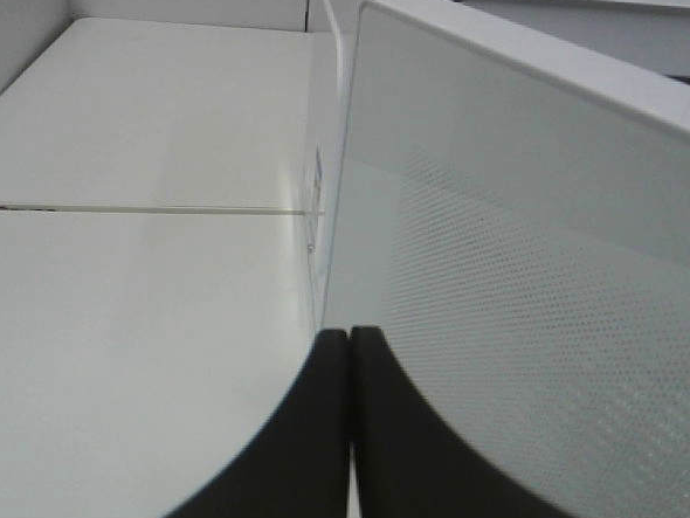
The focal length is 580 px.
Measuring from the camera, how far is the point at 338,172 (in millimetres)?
275

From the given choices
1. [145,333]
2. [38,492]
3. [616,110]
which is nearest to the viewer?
[616,110]

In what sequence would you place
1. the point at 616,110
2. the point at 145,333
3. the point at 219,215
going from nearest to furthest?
1. the point at 616,110
2. the point at 145,333
3. the point at 219,215

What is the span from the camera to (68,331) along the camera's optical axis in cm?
41.9

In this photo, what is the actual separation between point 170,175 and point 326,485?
583mm

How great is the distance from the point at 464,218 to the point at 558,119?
2.12 inches

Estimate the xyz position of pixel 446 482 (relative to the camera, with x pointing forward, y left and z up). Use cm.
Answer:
(6.8, -1.2, -2.6)

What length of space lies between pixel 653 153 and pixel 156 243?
44.3cm

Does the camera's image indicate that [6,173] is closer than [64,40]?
Yes

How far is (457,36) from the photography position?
0.628 feet

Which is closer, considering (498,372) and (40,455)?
(498,372)

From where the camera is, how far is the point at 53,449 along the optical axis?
34.3cm

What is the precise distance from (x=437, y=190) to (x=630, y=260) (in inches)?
3.05

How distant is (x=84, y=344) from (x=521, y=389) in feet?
1.040

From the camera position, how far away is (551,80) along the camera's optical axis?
16.5cm

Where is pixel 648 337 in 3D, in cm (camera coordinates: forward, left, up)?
(16.2, -8.4, -2.2)

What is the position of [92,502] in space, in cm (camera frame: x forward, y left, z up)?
(31.9, 13.4, -12.9)

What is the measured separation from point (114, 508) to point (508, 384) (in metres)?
0.227

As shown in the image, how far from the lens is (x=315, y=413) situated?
8.7cm

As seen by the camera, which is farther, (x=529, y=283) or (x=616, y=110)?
(x=529, y=283)

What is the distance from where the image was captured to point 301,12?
103.6 cm

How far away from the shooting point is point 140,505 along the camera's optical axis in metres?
0.320

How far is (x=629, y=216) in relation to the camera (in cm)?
15.6
